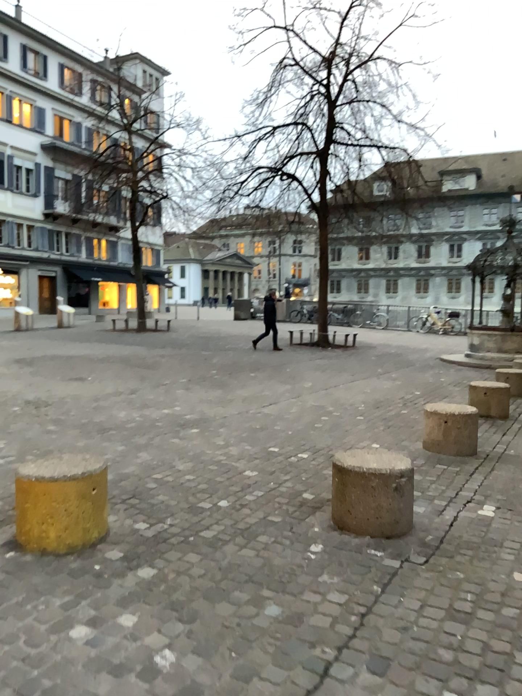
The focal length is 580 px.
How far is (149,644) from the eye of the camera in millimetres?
2314

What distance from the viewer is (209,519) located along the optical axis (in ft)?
11.8

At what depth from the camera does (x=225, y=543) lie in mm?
3248

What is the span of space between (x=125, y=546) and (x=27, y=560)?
1.63ft

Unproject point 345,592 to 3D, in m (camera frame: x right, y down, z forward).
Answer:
(0.40, 1.19, 2.73)

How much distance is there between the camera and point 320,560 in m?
3.07

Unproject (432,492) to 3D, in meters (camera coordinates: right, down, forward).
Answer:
(1.25, 1.10, 4.22)

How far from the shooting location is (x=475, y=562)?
3066 mm

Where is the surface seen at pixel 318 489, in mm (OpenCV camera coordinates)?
(419, 1073, 4180)

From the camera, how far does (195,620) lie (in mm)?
2496

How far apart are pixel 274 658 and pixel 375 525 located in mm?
1283

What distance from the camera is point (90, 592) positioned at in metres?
2.69

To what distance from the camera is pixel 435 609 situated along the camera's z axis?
259 centimetres

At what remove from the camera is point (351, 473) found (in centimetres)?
339

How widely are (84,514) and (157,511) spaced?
0.68 metres
